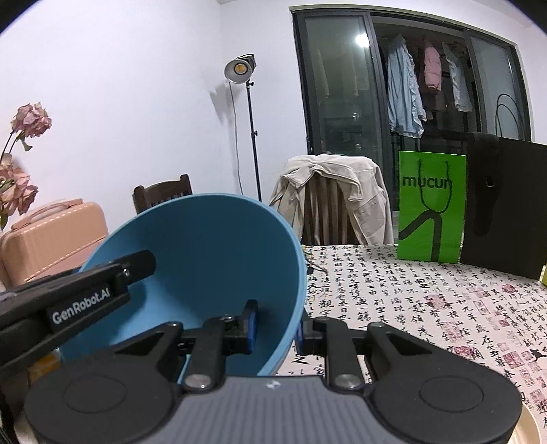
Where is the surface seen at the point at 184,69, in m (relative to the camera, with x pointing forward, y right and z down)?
(1.192, -0.546, -1.073)

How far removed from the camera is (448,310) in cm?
38.5

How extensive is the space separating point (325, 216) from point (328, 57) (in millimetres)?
1488

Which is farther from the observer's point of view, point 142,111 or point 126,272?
point 142,111

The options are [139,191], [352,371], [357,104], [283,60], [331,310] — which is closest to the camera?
[352,371]

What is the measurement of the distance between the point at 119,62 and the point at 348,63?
178.0 centimetres

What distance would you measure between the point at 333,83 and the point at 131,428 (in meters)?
2.297

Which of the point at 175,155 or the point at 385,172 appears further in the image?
the point at 385,172

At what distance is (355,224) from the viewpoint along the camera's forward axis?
4.213 feet

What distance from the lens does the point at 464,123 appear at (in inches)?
94.03

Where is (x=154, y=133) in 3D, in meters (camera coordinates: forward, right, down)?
(1.030, -0.570, -0.537)

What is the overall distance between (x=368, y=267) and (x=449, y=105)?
2896 mm

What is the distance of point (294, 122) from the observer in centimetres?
181.6

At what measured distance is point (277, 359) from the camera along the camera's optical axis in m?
0.080

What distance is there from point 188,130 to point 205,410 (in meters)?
1.544

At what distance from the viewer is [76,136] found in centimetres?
60.2

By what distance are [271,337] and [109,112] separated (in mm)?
1046

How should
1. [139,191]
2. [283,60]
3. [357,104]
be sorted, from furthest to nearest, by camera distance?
[357,104], [283,60], [139,191]

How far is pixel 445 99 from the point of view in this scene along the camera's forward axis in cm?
206.7

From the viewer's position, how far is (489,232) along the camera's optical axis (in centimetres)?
46.5

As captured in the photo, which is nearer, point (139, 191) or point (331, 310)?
point (331, 310)

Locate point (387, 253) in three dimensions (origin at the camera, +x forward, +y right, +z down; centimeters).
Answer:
(65.5, 31.3, 2.0)

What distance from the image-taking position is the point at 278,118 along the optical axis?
1791 millimetres
